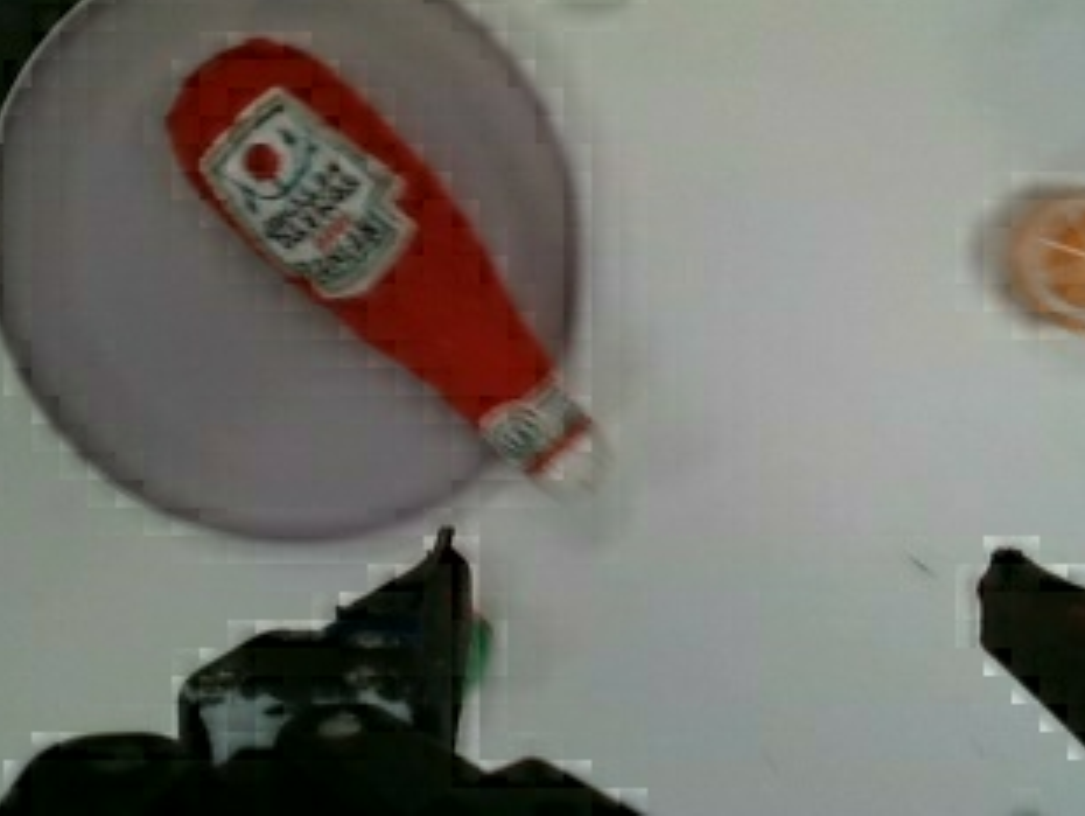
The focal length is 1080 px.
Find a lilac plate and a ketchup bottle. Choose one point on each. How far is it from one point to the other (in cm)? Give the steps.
Lilac plate: pixel (103, 397), depth: about 42.9 cm
Ketchup bottle: pixel (376, 253), depth: about 40.6 cm
Gap in the image plane: about 12.3 cm
Depth gap = 42.9 - 40.6 = 2.3 cm
Distance = sqrt(gap in the image plane^2 + depth gap^2) = sqrt(12.3^2 + 2.3^2) = 12.5 cm
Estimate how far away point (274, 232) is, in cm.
40.5
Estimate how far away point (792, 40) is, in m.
0.46
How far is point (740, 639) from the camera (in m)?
0.44
